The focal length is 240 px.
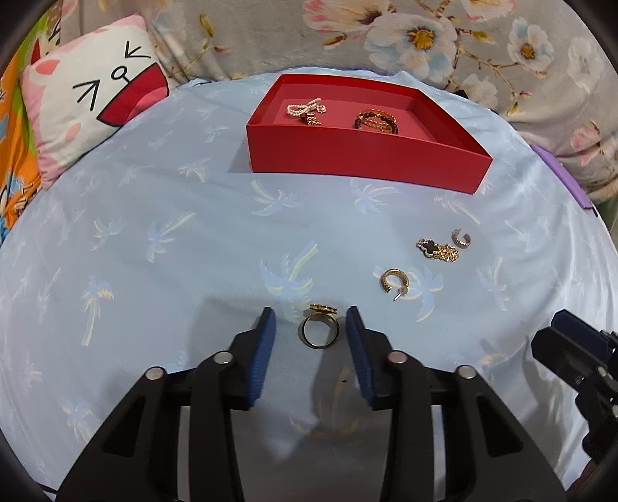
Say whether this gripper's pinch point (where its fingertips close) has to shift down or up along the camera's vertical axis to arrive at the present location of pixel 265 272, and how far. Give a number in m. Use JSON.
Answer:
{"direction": "up", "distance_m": 0.021}

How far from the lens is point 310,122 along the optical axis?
0.269m

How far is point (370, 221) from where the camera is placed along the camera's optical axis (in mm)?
177

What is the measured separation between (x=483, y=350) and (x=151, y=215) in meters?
0.272

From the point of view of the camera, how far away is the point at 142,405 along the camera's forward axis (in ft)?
0.165

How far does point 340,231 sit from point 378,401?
0.122m

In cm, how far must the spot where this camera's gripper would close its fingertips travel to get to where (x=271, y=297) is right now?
2.3

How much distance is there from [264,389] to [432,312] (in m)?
0.107

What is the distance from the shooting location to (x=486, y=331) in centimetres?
12.0

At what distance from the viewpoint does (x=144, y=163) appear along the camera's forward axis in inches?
8.99

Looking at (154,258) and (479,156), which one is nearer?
(154,258)

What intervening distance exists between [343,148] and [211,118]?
9.35 inches

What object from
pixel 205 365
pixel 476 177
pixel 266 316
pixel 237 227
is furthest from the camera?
pixel 476 177

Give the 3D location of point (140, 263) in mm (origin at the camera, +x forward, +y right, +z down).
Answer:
(142, -123, 10)

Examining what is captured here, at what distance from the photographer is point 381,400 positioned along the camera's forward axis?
0.205ft

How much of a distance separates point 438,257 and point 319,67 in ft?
1.684

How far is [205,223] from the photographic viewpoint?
0.169m

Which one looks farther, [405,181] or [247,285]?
[405,181]

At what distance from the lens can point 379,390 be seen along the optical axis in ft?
0.211

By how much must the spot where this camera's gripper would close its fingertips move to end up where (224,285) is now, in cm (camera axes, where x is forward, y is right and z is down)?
(0.7, -5.2, -1.3)

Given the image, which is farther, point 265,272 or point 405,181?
point 405,181

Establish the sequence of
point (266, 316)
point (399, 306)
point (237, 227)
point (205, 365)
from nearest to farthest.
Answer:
point (205, 365)
point (266, 316)
point (399, 306)
point (237, 227)

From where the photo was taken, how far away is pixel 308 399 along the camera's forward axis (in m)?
0.100

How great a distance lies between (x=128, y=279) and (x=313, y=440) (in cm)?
15.6

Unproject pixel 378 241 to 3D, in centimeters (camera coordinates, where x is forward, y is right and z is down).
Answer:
(16.5, 4.9, -0.7)

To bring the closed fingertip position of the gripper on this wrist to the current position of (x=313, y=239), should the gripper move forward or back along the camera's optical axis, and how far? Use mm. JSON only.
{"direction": "forward", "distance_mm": 33}

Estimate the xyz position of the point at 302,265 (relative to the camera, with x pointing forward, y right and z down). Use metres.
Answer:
(0.149, -0.004, 0.009)
